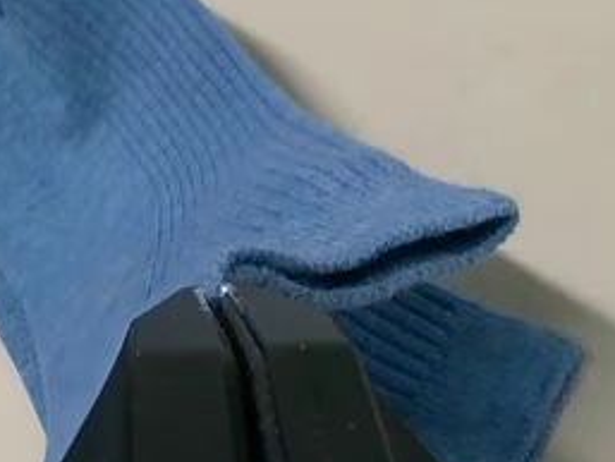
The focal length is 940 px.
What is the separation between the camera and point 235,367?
0.077 meters

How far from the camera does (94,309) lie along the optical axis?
0.195m

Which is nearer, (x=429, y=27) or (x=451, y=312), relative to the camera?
(x=451, y=312)

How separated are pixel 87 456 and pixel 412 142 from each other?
0.492 feet

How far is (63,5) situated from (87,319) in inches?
2.90

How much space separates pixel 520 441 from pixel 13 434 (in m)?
0.113

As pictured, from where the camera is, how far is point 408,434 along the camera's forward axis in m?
0.072

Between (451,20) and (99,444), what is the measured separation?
17.2 cm

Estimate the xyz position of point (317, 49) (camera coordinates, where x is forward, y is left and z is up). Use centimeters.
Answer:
(23.2, -0.2, 4.4)

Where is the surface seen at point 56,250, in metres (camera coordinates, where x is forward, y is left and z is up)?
(0.208, 0.057, -0.005)

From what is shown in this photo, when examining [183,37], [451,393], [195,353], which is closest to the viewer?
[195,353]

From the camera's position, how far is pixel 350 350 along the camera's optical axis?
7.9 centimetres

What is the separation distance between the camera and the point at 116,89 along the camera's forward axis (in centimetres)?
21.2

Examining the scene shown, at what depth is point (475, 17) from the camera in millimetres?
218

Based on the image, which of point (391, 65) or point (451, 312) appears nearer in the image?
point (451, 312)

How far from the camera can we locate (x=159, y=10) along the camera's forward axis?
206 millimetres

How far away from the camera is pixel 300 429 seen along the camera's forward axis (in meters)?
0.069

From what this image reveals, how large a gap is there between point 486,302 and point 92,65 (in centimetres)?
10.2

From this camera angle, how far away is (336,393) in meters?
0.073

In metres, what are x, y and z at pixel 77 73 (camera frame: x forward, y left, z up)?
(0.215, 0.054, 0.037)

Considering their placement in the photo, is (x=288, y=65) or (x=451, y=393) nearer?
(x=451, y=393)

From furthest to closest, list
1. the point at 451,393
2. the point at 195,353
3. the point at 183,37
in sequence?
1. the point at 183,37
2. the point at 451,393
3. the point at 195,353

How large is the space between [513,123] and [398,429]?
0.454 ft
